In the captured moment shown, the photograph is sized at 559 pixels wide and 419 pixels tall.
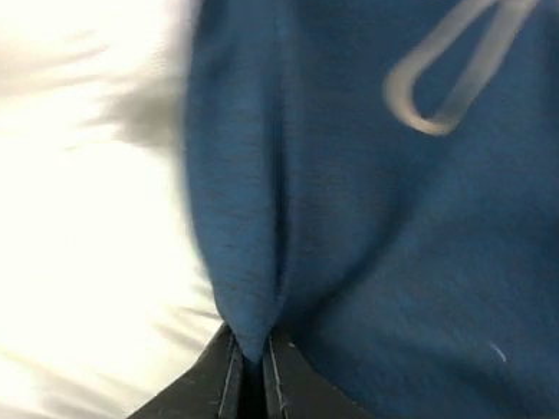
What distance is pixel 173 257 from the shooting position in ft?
0.486

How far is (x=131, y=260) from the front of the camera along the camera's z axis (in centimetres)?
14.7

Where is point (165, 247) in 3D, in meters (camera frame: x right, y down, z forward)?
(-0.030, 0.010, 0.149)

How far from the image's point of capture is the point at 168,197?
15.5 cm

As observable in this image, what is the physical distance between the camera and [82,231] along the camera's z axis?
14.9cm

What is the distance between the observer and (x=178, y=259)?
0.148 metres

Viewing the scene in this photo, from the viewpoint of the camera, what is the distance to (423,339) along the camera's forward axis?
0.143 metres

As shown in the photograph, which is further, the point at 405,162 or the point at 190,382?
the point at 405,162

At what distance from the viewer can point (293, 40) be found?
164 mm

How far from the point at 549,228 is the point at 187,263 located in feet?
0.332

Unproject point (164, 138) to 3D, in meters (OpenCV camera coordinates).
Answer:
(-0.032, -0.020, 0.160)

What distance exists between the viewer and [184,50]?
164mm

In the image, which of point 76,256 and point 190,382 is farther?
point 76,256

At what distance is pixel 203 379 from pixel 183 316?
0.143 ft

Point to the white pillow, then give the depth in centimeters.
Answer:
[3, 259], 14.5 centimeters

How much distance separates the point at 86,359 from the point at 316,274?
2.55 inches

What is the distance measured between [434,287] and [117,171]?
0.300 ft
